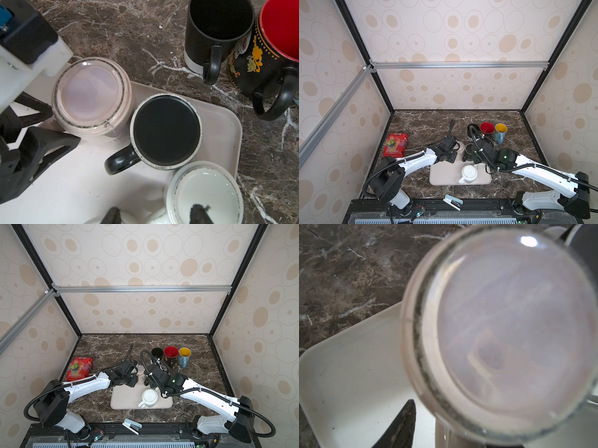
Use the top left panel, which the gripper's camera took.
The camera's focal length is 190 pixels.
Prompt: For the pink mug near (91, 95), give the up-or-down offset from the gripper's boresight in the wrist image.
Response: Up: 0.6 in

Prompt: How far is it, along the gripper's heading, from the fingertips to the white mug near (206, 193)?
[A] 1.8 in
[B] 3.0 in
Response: [B] 3.0 in

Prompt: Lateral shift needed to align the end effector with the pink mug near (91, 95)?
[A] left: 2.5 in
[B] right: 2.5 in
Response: [A] left: 2.5 in

